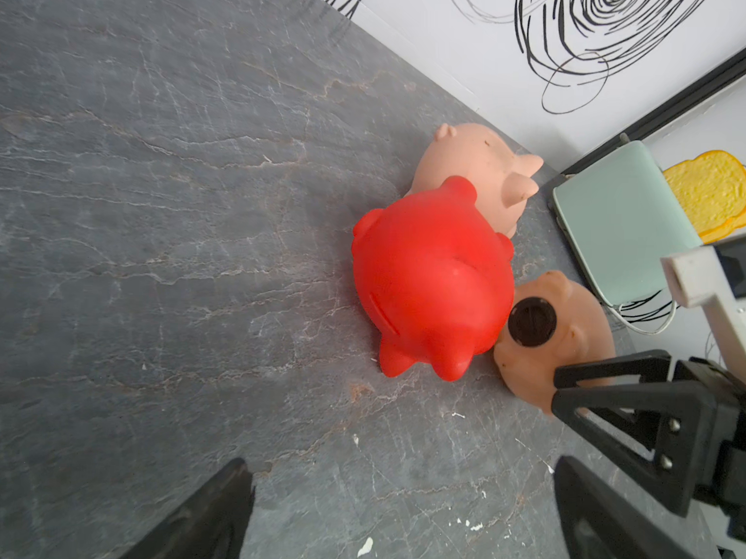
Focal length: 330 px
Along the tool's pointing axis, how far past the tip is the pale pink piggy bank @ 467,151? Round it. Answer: About 9 in
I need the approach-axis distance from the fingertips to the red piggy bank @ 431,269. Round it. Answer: About 4 in
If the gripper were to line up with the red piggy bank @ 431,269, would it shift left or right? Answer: Right
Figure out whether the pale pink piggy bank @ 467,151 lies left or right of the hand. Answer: Right
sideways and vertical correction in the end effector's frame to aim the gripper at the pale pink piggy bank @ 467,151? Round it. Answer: Right: 2 in; up: 2 in
